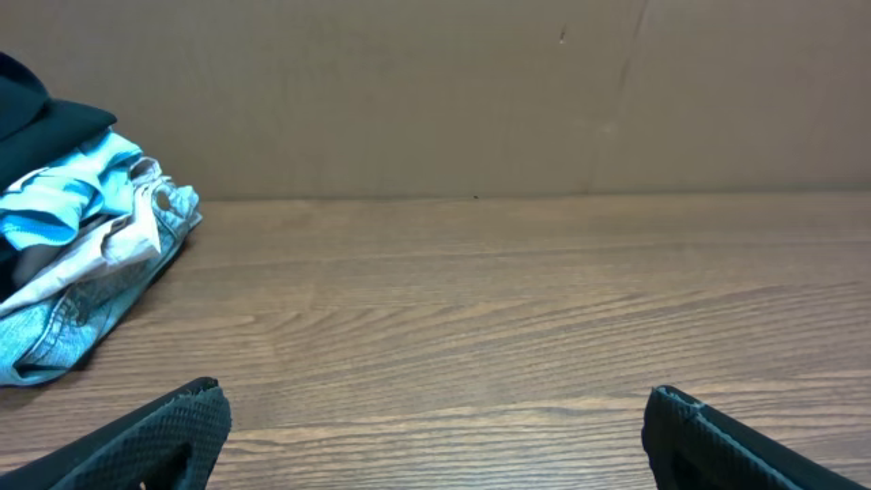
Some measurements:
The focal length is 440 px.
### how much to move the arm left or right and up or down so it lines up with the dark fabric located at (46, 124)
Answer in a sentence.
Centering the claw on the dark fabric located at (46, 124) means moving it 28.9 cm to the left and 1.0 cm up.

### What depth would a depth sensor at the camera report for the dark fabric located at (46, 124)? Answer in a sentence.
Measured from the camera, the dark fabric located at (46, 124) is 32.5 cm away.

